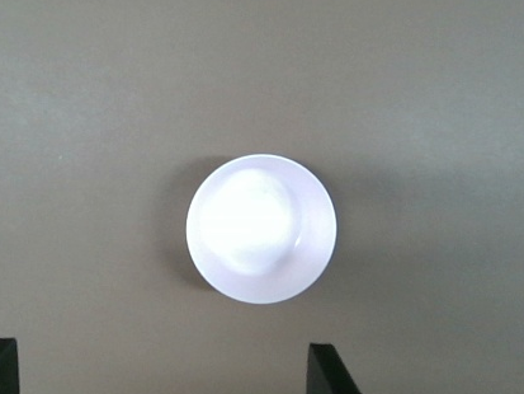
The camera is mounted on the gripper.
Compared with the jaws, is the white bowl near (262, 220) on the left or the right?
Right
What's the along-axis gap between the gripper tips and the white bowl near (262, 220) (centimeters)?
27.2 centimeters
